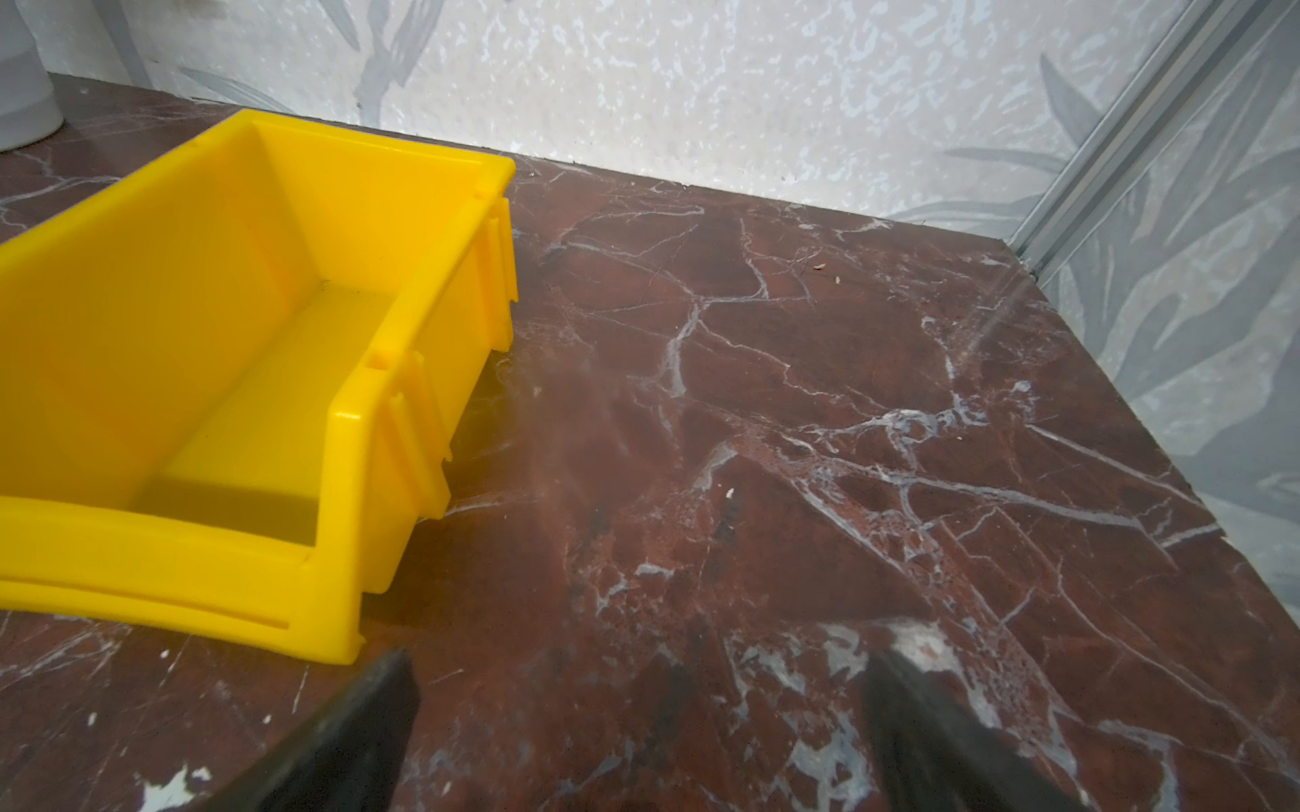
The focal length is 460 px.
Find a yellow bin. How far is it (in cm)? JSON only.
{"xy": [254, 317], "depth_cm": 20.5}
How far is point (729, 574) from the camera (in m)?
0.178
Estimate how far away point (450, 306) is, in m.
0.162
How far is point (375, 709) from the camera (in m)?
0.080
